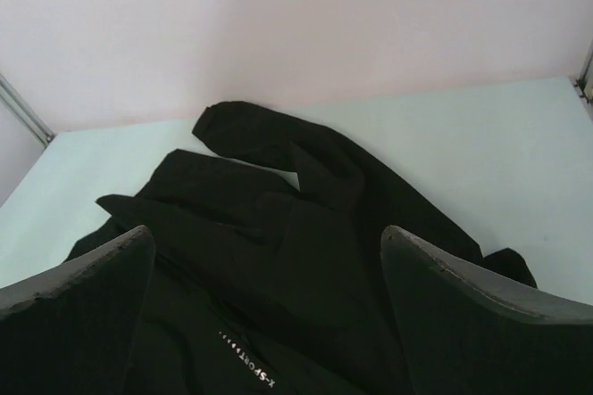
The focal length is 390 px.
Input: how much do we shift the wrist sideways to center the fingers on the lettering at [252, 363]
[millimetres] Number only. Positive means right.
Output: -17
Input: remaining TCP advance to the lettering at [252, 363], in millimetres? Number only.
Output: 44
